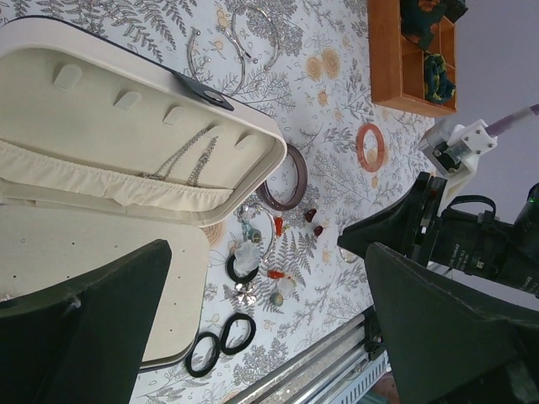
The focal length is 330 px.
The approach-axis offset between the TCP and the red bead at <312, 212> is 17.3 cm.
Measured against the claw, the red bead at <312, 212> lies right.
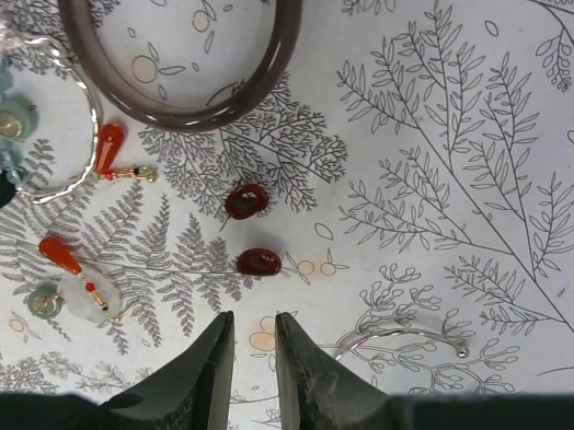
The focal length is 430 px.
The approach-axis offset between the TCP and the red bead at <113, 134> is 5.6 cm.
Measured against the claw, the red bead at <113, 134> lies left.
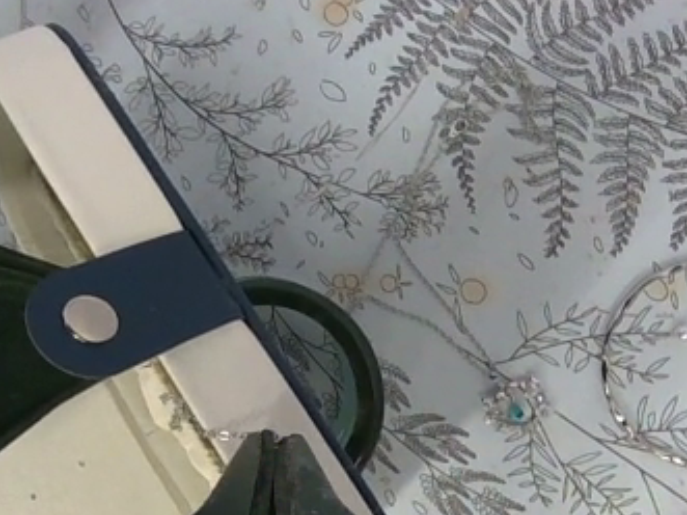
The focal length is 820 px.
The approach-axis offset between the TCP and the floral cloth at <455, 86> is 15.7 cm.
Measured against the claw, the floral cloth at <455, 86> lies right.
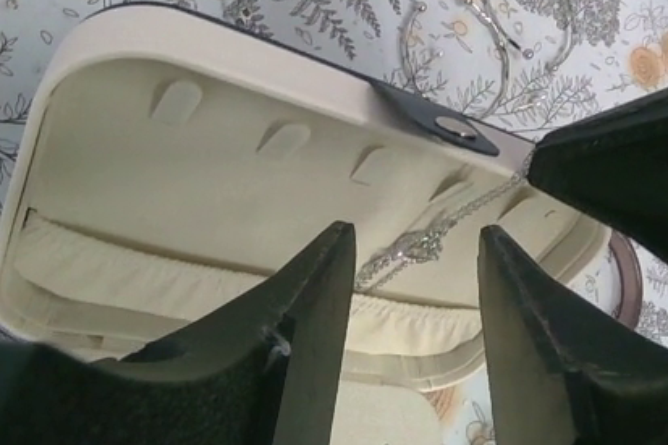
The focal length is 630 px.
The approach-axis offset between the TCP and the case at <191, 149> is 2.1 cm.
Measured against the claw, the case at <191, 149> lies left.
